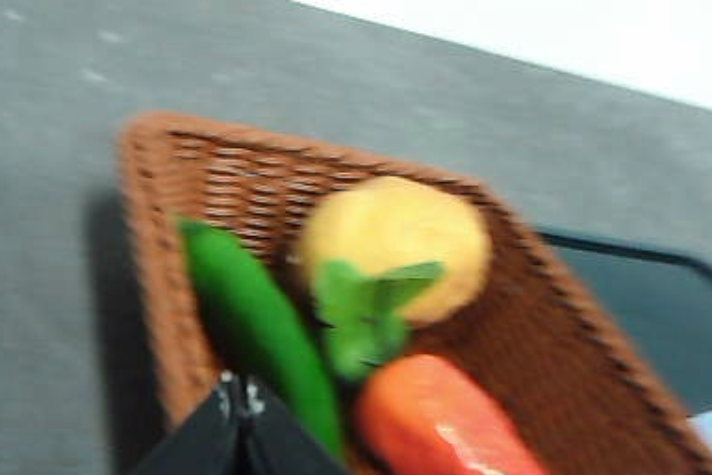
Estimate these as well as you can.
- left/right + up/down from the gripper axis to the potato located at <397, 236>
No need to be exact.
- The gripper should go 6 cm right and 4 cm down.
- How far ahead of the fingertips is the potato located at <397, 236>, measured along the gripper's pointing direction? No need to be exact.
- About 20 cm.
